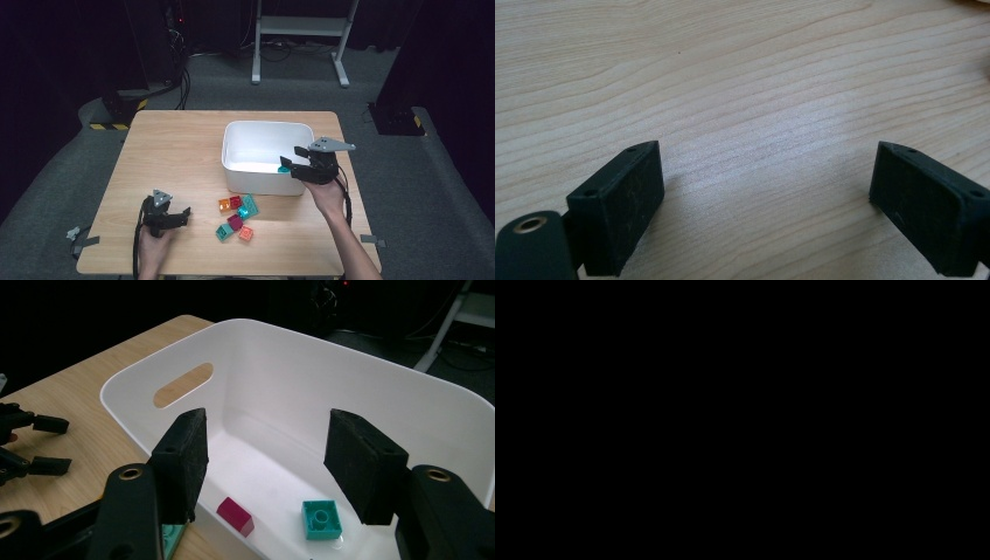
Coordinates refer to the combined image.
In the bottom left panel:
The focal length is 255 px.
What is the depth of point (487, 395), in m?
1.33
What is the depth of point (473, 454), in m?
0.17
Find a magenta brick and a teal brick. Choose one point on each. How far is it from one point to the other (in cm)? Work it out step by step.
Magenta brick: at (235, 514), depth ≈ 23.8 cm
Teal brick: at (321, 519), depth ≈ 25.2 cm
Offset across the image ≈ 8.6 cm
Depth offset = 25.2 - 23.8 = 1.4 cm
Straight-line distance = √(offset across the image² + depth offset²) = √(8.6² + 1.4²) = 8.7 cm
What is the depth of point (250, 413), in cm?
36.4
